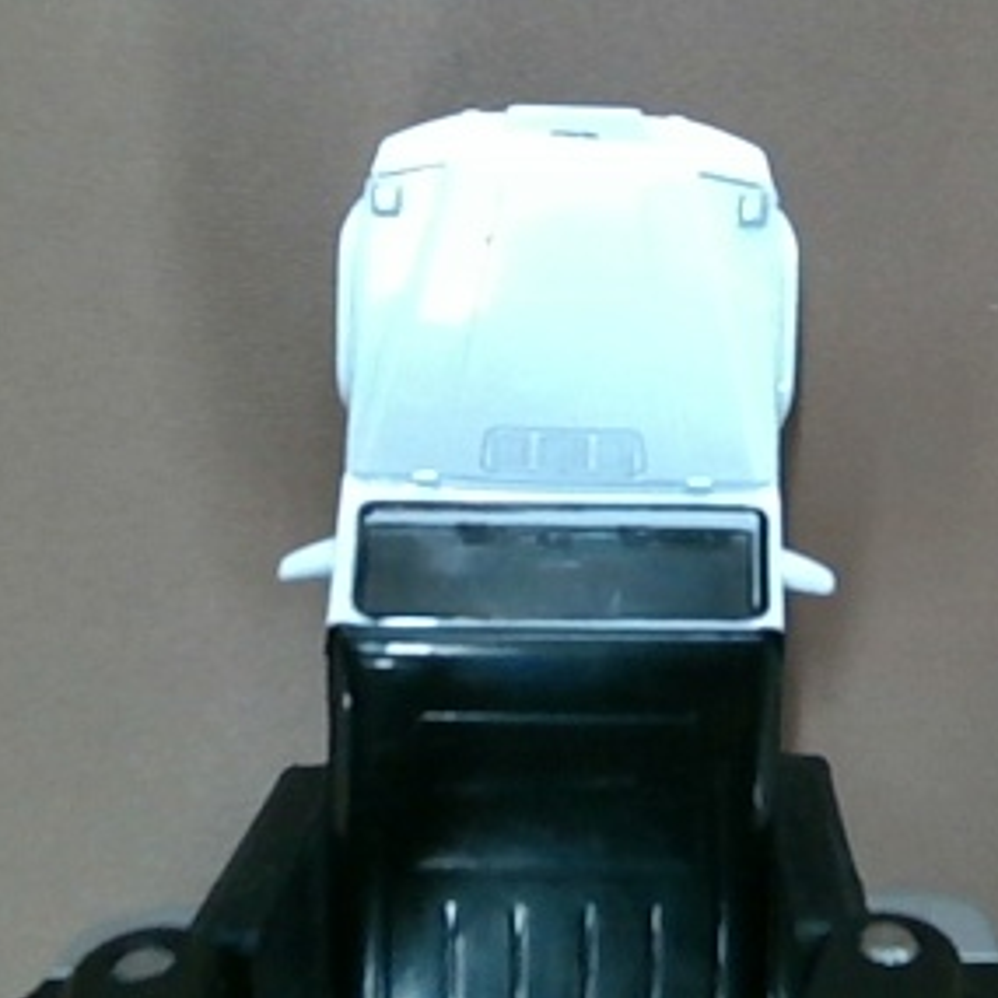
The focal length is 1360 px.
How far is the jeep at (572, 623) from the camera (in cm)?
12.6
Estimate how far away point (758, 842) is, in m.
0.127
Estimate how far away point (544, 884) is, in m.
0.124
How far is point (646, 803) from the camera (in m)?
0.125
